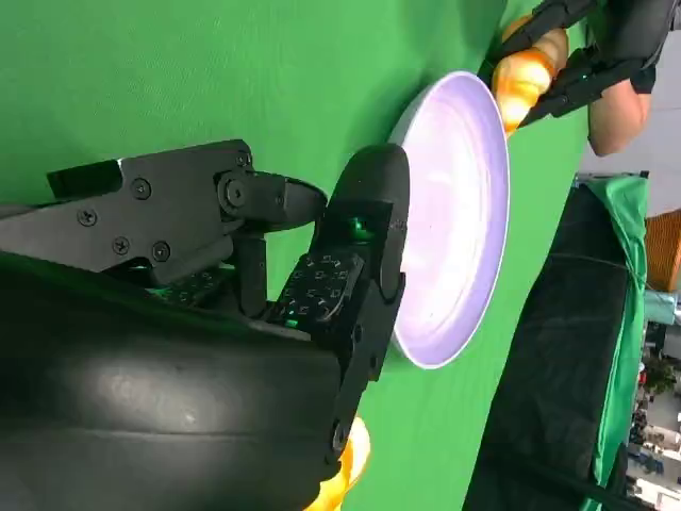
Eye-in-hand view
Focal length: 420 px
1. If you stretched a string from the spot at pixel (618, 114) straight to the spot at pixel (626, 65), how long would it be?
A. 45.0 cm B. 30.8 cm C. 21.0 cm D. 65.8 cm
A
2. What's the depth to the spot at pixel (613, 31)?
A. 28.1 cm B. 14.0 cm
A
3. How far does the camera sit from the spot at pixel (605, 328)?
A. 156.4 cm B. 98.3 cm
B
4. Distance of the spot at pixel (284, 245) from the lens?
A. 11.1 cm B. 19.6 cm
B
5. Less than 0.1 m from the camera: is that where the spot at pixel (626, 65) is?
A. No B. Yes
A
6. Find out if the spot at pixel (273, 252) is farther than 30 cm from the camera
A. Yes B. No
B
